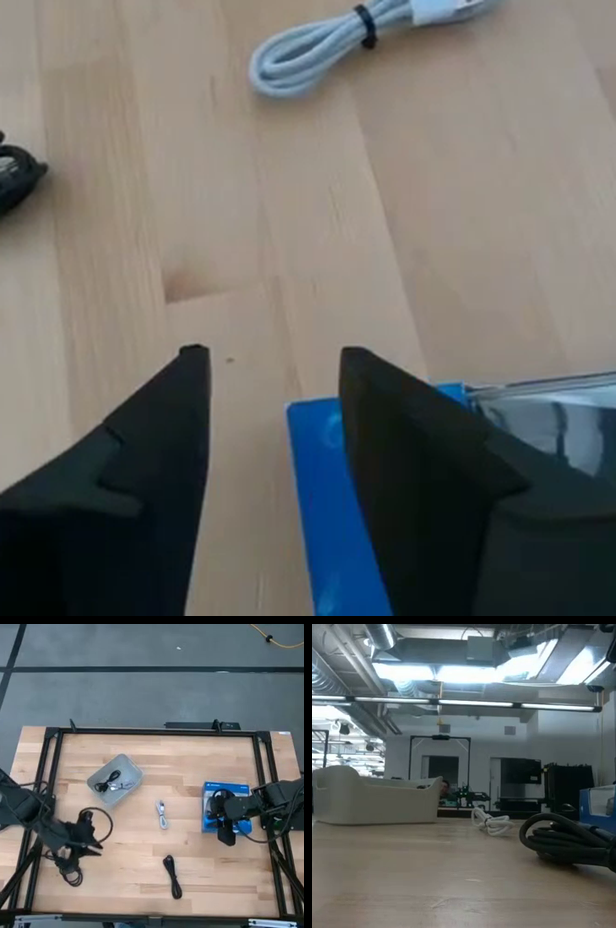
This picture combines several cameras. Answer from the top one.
The blue retail box located at [330, 505] sits 2.0 inches from the gripper's fingertips.
